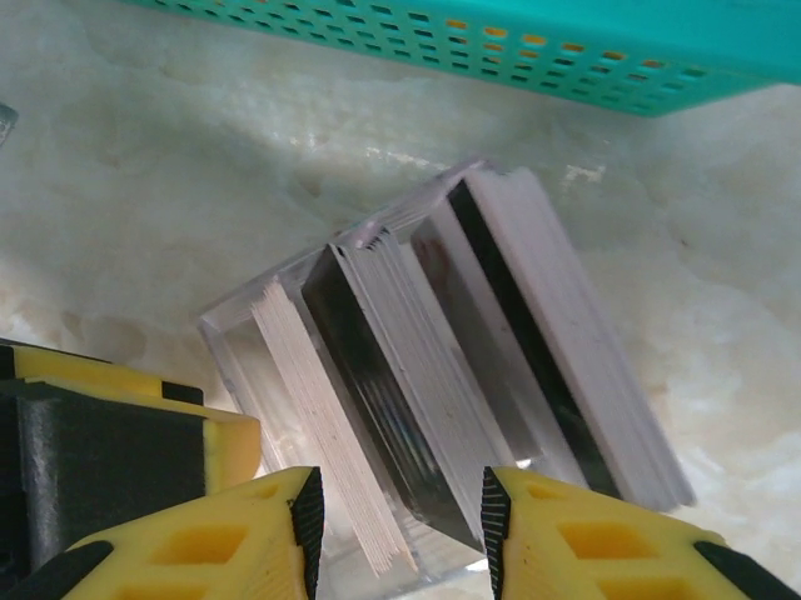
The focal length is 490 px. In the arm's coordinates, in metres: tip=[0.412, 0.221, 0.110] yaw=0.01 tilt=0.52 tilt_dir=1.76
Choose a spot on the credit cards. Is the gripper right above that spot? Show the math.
Credit cards: pixel (413, 388)
Where the gripper would land: (415, 452)
Error right in the picture: about 0.000 m
Error up in the picture: about 0.017 m
Picture right, in the arm's axes = (cos(yaw), sin(yaw)) = (cos(0.01), sin(0.01)) = (1.000, 0.010)
Picture up, in the arm's axes = (-sin(yaw), cos(yaw)) = (-0.010, 1.000)
Move = error right * picture right + error up * picture up = 0.000 * (1.000, 0.010) + 0.017 * (-0.010, 1.000) = (0.000, 0.017) m
New position = tip + move = (0.412, 0.221) + (0.000, 0.017) = (0.412, 0.238) m
Distance to move = sqrt(0.000^2 + 0.017^2) = 0.017 m
Lined up (within 0.02 m)? 0.017 < 0.02, so yes
